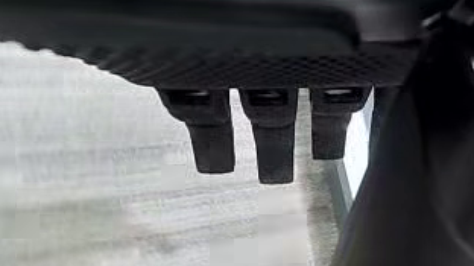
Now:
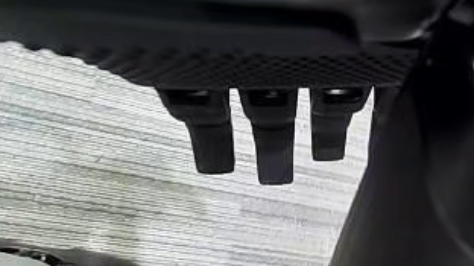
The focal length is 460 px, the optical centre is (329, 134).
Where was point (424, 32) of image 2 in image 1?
on the gripper
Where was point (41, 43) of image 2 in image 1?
on the gripper
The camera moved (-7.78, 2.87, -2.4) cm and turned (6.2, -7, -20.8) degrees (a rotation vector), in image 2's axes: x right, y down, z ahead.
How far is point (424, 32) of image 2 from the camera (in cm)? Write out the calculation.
Match in image 1: it moves with the camera, so can't triangulate
Depth ~ 6.9 cm
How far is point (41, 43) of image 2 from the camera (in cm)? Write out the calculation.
Match in image 1: it moves with the camera, so can't triangulate
Depth ~ 7.5 cm
